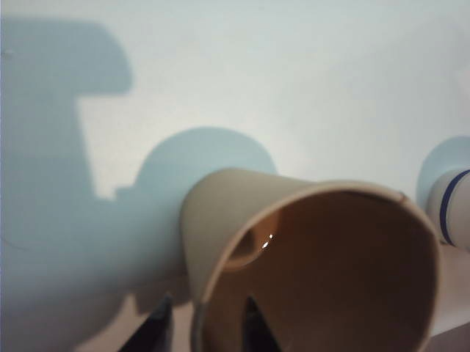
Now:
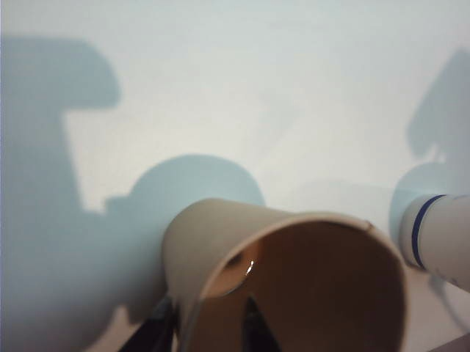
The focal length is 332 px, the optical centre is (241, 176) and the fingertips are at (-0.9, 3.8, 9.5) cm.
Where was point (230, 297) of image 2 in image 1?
[247, 270]
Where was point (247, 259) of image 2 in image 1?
[266, 232]
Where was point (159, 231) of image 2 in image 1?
[176, 202]
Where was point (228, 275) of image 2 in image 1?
[246, 246]
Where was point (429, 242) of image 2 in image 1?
[459, 219]
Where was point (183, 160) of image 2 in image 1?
[194, 133]
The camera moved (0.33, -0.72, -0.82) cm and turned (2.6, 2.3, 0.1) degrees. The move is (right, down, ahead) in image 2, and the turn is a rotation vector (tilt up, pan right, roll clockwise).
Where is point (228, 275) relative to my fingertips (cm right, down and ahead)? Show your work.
Same point in image 1: (246, 246)
Lens distortion: small, but there's too little parallax to triangulate reliably
Estimated depth: about 18.4 cm
Right of the camera = (x - centre x) * depth / focal length = (228 - 241) * 18.4 / 332 = -0.7 cm
Down from the camera = (y - centre y) * depth / focal length = (275 - 176) * 18.4 / 332 = 5.5 cm
From the fingertips = (right, down, depth) - fingertips = (-0.7, 5.5, 18.4) - (-0.9, 3.8, 9.5) = (0.2, 1.7, 8.9) cm
Between the fingers? no
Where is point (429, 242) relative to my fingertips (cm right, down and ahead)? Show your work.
Same point in image 1: (459, 219)
Lens distortion: small
Corrected for the turn = (459, 219) rotated by (-2.6, -2.3, -0.1) degrees = (442, 233)
Disparity in x = 442 - 429 = 13 px
Pixels from centre = 442 - 241 = 201 px
Depth = (focal length * move right - pixels from centre * move ahead) / disparity = (332 * 0.33 - 201 * (-0.82)) / 13 = (109.56 - (-164.82)) / 13 = 274.38 / 13 = 21.1 cm
Right of the camera: about 11.8 cm
Down from the camera: about 4.1 cm
From the fingertips = (right, down, depth) - fingertips = (11.8, 4.1, 21.1) - (-0.9, 3.8, 9.5) = (12.7, 0.3, 11.6) cm
Between the fingers? no
